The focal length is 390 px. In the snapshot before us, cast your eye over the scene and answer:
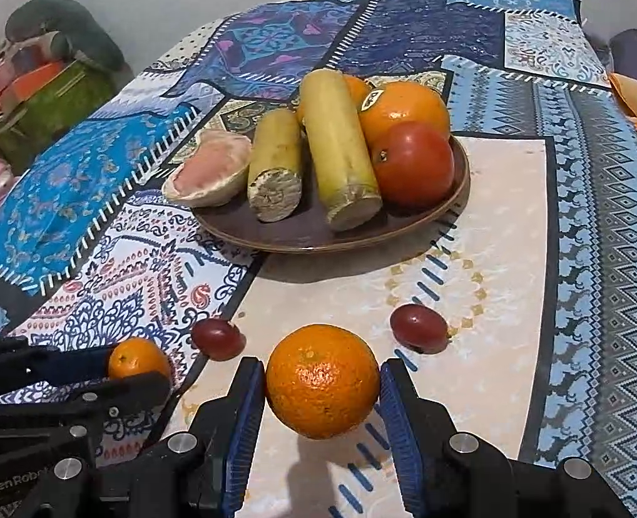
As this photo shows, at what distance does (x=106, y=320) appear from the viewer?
0.24m

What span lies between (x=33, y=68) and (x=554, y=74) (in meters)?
1.64

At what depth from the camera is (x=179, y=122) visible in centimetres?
36.9

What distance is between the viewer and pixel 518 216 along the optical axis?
0.697 ft

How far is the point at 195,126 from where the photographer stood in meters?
0.38

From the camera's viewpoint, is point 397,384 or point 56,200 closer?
point 397,384

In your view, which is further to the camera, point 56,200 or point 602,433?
point 56,200

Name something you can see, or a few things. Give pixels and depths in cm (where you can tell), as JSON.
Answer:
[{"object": "dark brown plate", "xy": [305, 237]}, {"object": "tomato", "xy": [415, 162], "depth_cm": 20.1}, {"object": "pomelo segment", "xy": [207, 168], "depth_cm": 24.6}]

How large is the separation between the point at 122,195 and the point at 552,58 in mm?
473

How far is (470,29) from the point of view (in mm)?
380

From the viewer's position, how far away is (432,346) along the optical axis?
17.3 cm

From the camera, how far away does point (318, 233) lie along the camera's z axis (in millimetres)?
224

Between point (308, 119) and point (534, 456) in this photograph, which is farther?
point (308, 119)

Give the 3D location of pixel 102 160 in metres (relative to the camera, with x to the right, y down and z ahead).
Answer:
(-0.228, -0.107, 0.357)

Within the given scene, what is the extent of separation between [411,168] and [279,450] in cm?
15.6

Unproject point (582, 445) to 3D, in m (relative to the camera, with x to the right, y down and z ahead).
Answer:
(0.115, 0.080, 0.125)

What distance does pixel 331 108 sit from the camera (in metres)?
0.22

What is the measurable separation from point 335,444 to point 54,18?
1.72m
